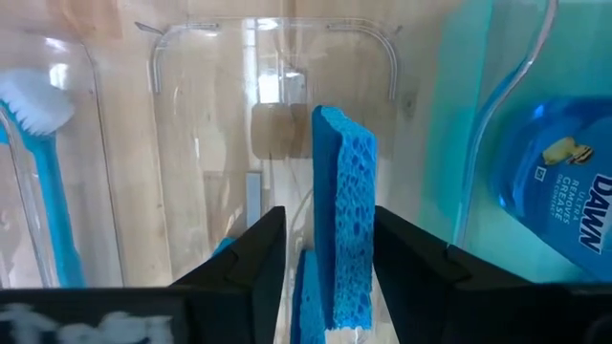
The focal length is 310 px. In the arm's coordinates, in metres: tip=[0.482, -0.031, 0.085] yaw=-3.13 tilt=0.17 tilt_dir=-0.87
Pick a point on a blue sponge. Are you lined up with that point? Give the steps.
Blue sponge: pixel (345, 220)
Going straight down, the gripper lands at: (334, 222)
Error right in the picture: about 0.003 m
Error up in the picture: about 0.010 m
Picture right, in the arm's axes = (cos(yaw), sin(yaw)) = (cos(-3.13), sin(-3.13)) = (-1.000, -0.012)
Picture up, in the arm's axes = (-sin(yaw), cos(yaw)) = (0.012, -1.000)
Move = error right * picture right + error up * picture up = 0.003 * (-1.000, -0.012) + 0.010 * (0.012, -1.000) = (-0.003, -0.010) m
Target = tip + move = (0.482, -0.031) + (-0.003, -0.010) = (0.479, -0.041) m
Length of the move = sqrt((-0.003)^2 + (-0.010)^2) = 0.010 m
Lined up (within 0.02 m)? 0.010 < 0.02, so yes
